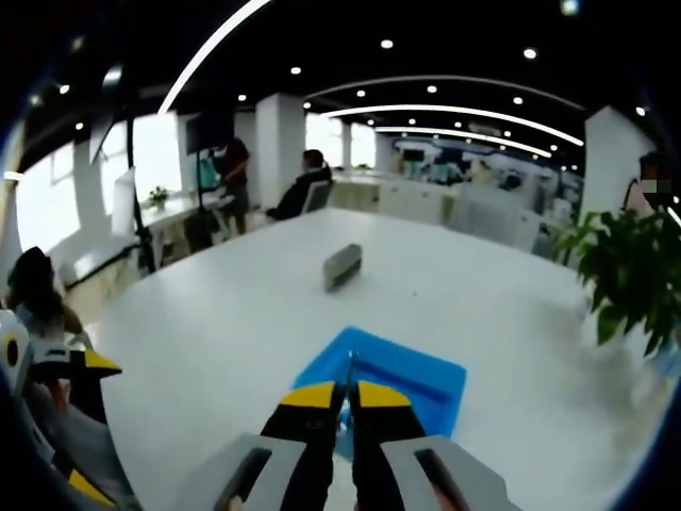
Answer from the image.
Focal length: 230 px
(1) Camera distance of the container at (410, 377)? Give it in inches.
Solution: 10.4 inches
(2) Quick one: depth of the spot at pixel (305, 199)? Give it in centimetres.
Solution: 162.6 centimetres
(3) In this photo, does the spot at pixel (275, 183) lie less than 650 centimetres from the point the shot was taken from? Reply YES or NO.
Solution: YES
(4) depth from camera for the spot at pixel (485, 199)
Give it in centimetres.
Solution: 121.4 centimetres
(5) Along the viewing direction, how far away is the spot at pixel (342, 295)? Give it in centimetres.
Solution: 45.8 centimetres
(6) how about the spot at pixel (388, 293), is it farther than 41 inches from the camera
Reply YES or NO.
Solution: NO
